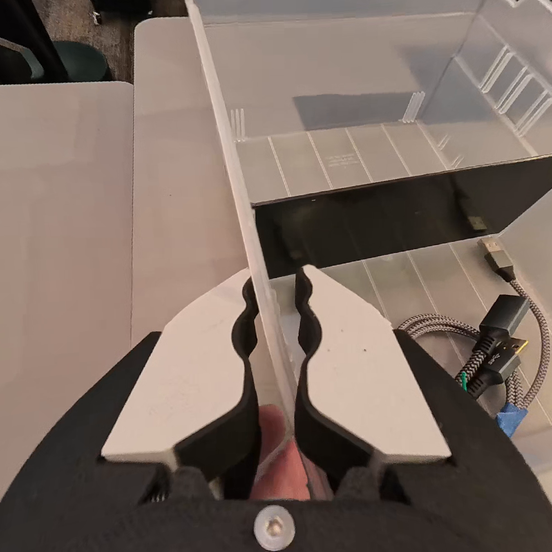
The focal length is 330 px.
Operator: From where this photo was taken, how far away is the point at <38, 301> (mm)?
Robot: 260 mm.
Operator: From where this photo was taken, how far away is the point at <77, 440> (mm)?
Robot: 63 mm.
Operator: From where this photo was taken, how far away is the point at <192, 325> (mm)?
Robot: 94 mm.
Operator: From where this photo was taken, how far away is the point at <524, 509> (mm)?
Robot: 52 mm.
Operator: From where this photo was taken, how far away is the point at <150, 38> (mm)?
Robot: 345 mm.
Operator: From where this photo was taken, how far away is the point at <250, 216> (mm)?
Robot: 128 mm.
Operator: Measure the point at <524, 509> to the point at <150, 38>, straight line. Use mm.
Robot: 432 mm.
Operator: I'd like the distance from the camera to the point at <174, 74>. Use mm.
Robot: 319 mm.
